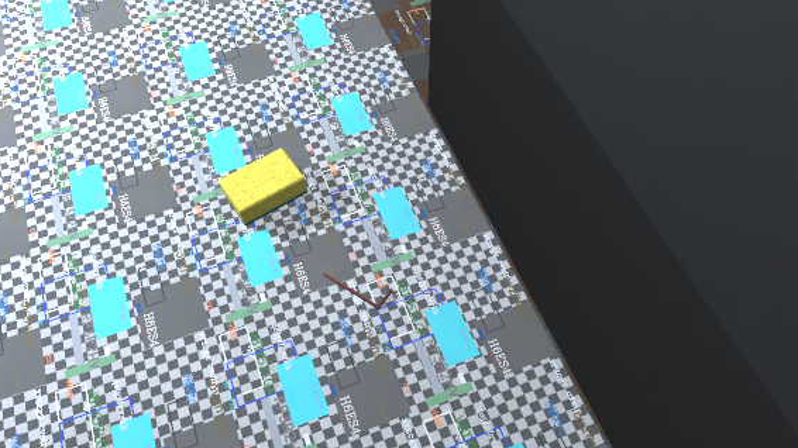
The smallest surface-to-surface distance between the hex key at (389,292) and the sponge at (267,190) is 0.119m.
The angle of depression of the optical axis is 58 degrees.
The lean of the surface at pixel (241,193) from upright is 90 degrees.
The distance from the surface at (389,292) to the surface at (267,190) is 0.207m.
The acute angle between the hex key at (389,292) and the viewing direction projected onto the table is 54 degrees.
